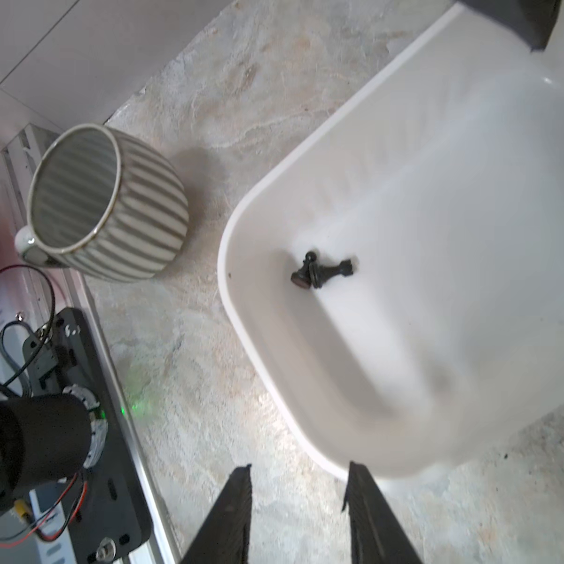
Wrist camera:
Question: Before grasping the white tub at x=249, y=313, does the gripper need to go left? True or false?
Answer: true

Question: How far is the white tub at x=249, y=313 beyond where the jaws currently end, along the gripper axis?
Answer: Along the gripper's pointing direction, the white tub at x=249, y=313 lies ahead of the fingertips by 0.099 m.

